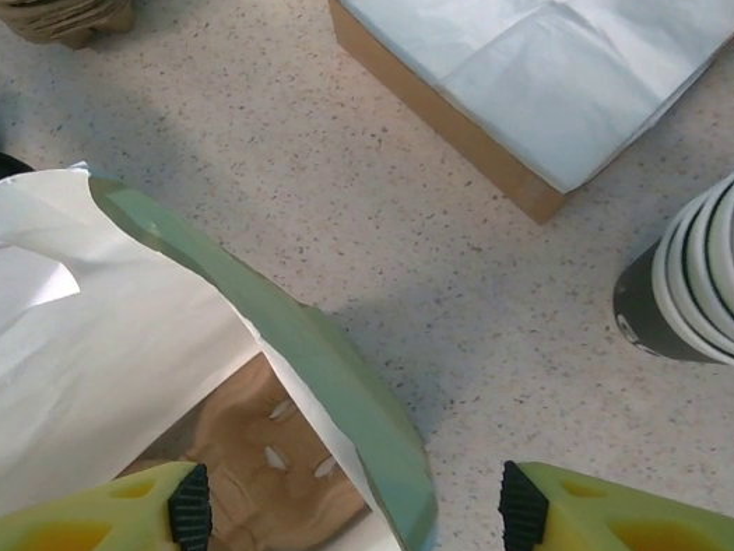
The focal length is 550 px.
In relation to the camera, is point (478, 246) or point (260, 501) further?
point (478, 246)

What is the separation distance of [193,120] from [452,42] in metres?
0.198

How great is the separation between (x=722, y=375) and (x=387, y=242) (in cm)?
22.5

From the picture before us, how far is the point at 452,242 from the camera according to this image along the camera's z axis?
14.80 inches

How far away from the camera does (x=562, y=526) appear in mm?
68

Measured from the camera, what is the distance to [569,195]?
1.062ft

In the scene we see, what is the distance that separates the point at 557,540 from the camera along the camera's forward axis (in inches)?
2.73

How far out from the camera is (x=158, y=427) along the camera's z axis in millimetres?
315

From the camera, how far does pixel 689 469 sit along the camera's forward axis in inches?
13.23

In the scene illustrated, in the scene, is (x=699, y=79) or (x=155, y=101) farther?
(x=155, y=101)

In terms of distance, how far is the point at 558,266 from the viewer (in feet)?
1.204

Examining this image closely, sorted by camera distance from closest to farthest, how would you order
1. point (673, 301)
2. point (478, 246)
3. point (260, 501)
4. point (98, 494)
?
point (98, 494) → point (673, 301) → point (260, 501) → point (478, 246)

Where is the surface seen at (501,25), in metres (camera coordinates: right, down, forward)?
(0.086, -0.160, 0.355)

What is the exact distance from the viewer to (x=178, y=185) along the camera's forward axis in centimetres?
40.1

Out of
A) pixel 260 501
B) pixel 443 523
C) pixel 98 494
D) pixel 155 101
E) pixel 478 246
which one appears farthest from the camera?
pixel 155 101

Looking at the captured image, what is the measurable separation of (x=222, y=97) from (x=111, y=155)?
9.7cm

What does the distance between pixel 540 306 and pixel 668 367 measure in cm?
8.6

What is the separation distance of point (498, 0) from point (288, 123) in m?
0.164

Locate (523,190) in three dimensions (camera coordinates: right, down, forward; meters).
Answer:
(0.099, -0.053, 0.351)

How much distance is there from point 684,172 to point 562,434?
0.192m

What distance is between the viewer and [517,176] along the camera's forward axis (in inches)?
13.39

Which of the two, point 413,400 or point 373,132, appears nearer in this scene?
point 413,400

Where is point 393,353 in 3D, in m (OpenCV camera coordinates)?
(0.017, 0.051, 0.364)
